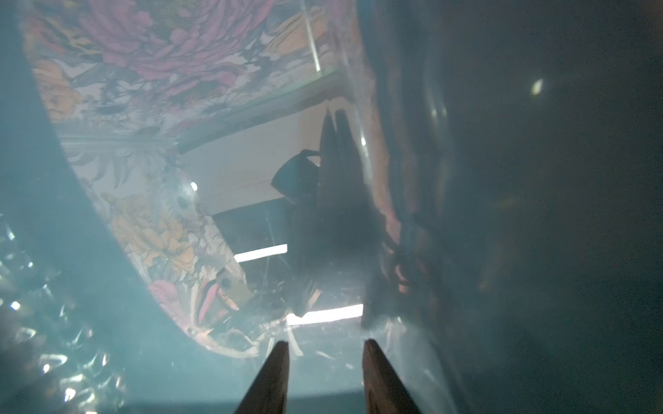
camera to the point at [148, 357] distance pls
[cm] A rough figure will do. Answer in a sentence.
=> The camera is 14 cm from the point at [148, 357].
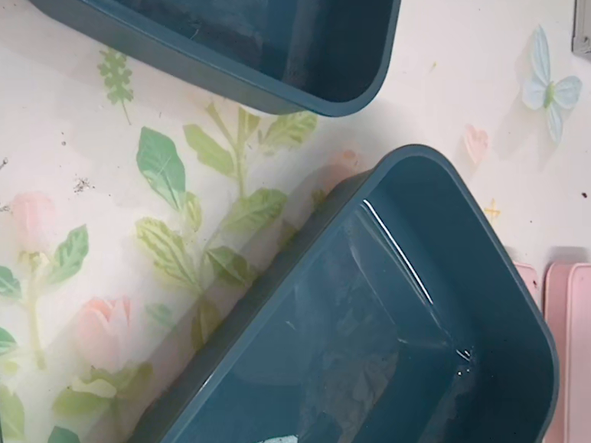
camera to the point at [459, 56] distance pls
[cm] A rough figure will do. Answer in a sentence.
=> The camera is 52 cm from the point at [459, 56].
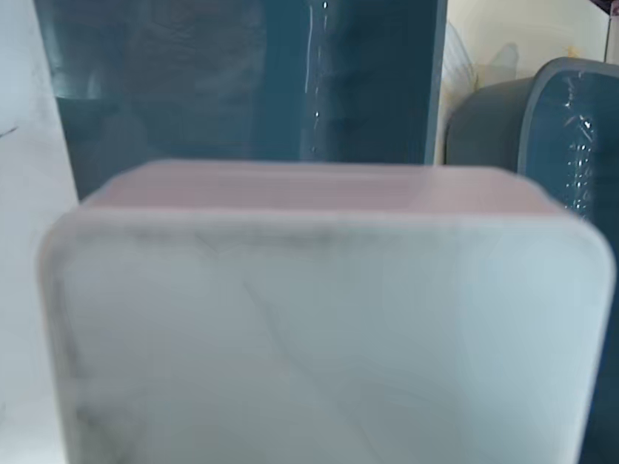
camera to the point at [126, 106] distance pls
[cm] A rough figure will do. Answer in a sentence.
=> The camera is 22 cm from the point at [126, 106].
